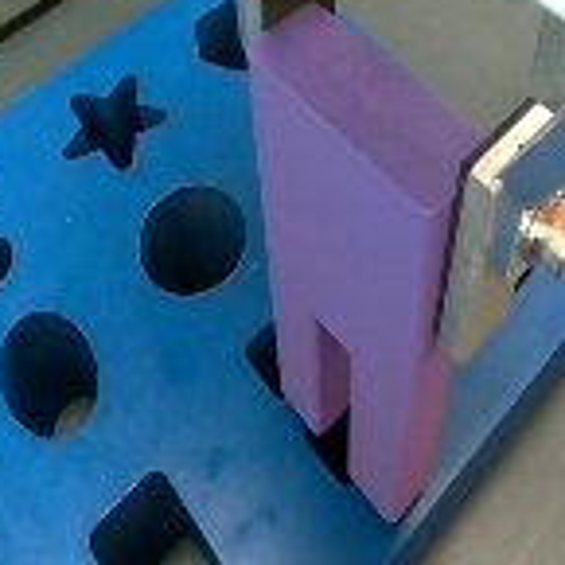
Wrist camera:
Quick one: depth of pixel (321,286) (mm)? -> 158
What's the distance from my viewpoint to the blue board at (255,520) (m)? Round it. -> 0.19
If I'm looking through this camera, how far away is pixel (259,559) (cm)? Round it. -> 19
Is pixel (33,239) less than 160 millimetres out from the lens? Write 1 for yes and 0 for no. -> 0
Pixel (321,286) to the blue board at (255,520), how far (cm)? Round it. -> 7
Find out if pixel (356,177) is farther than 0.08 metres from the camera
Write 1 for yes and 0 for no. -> 1
